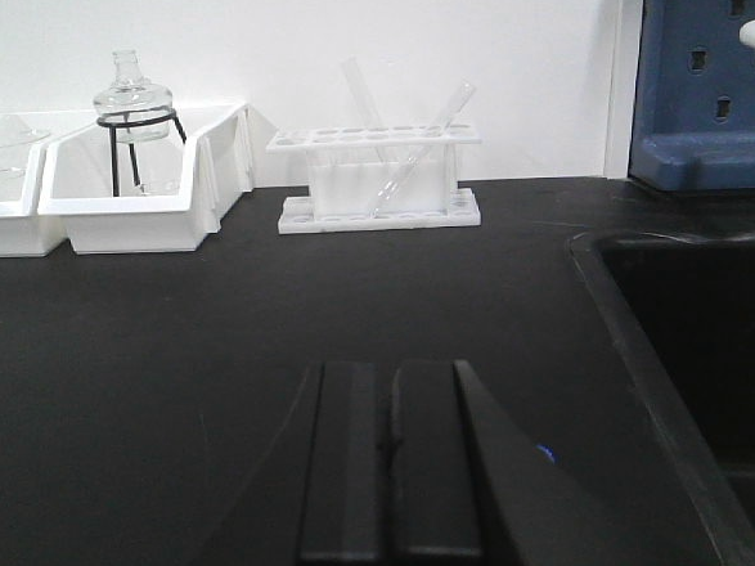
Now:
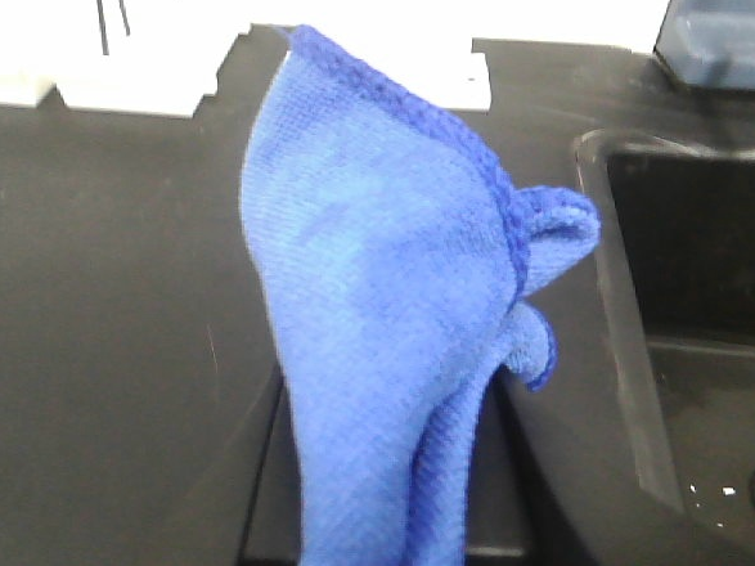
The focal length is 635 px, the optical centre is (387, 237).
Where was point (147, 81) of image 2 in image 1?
[153, 215]
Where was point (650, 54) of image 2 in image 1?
[625, 179]
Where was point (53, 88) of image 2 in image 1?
[63, 241]
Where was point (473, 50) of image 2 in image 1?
[460, 187]
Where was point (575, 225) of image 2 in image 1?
moved
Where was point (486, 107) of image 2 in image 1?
[477, 223]
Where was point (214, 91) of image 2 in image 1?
[216, 231]
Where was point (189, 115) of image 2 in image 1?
[192, 249]
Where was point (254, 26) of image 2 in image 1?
[256, 188]
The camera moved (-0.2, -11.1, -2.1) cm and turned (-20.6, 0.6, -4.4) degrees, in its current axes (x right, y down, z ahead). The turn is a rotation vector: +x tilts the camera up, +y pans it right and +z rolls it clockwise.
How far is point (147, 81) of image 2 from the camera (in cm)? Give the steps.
In image 1: (153, 215)
Lens distortion: small
Without the rotation = (153, 215) rotated by (20.6, -0.6, 4.4) degrees = (136, -48)
Parallax in y = -48 - 81 = -129 px
Pixels from centre = -48 - 237 = -285 px
Depth = (focal length * move down - pixels from centre * move ahead) / parallax = (635 * (-11.1) - (-285) * (-2.1)) / (-129) = (-7048.5 - 598.5) / (-129) = -7647 / (-129) = 59.3 cm
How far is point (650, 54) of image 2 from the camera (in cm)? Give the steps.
In image 1: (625, 179)
Lens distortion: small
Without the rotation = (625, 179) rotated by (20.6, -0.6, 4.4) degrees = (654, -48)
Parallax in y = -48 - 54 = -102 px
Pixels from centre = -48 - 237 = -285 px
Depth = (focal length * move down - pixels from centre * move ahead) / parallax = (635 * (-11.1) - (-285) * (-2.1)) / (-102) = (-7048.5 - 598.5) / (-102) = -7647 / (-102) = 75.0 cm
